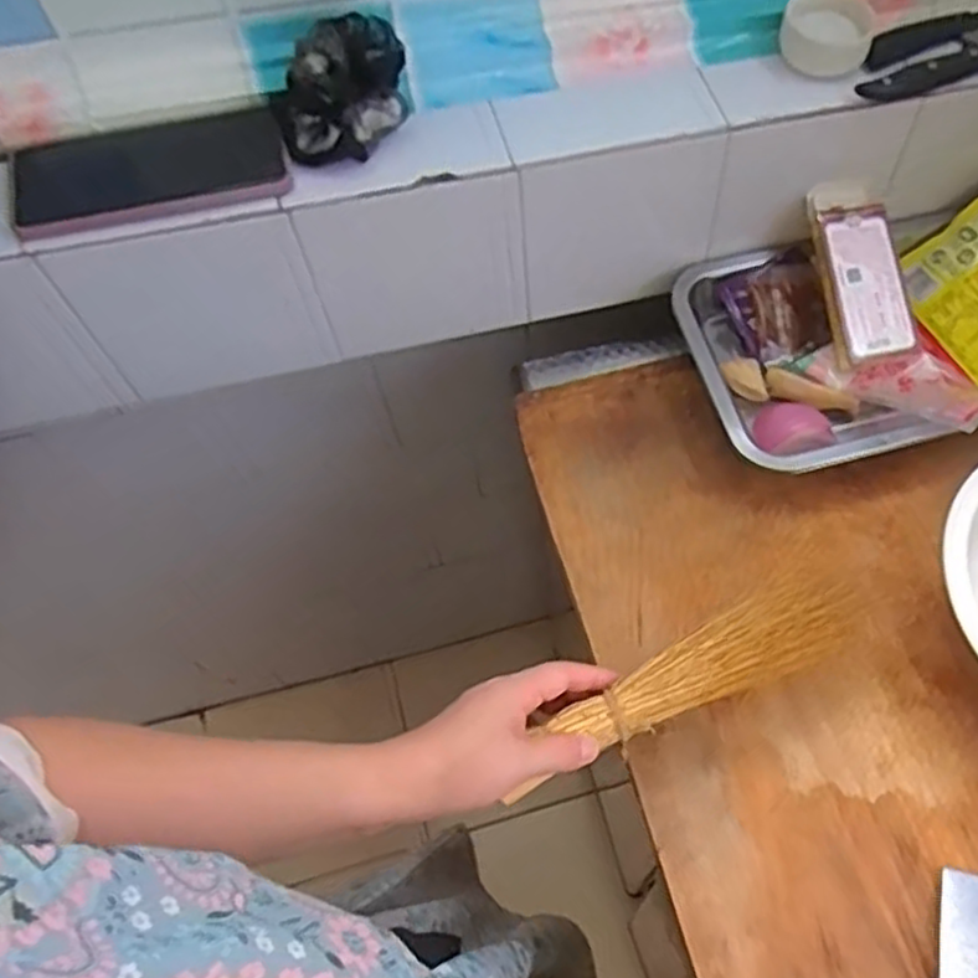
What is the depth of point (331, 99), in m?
0.506
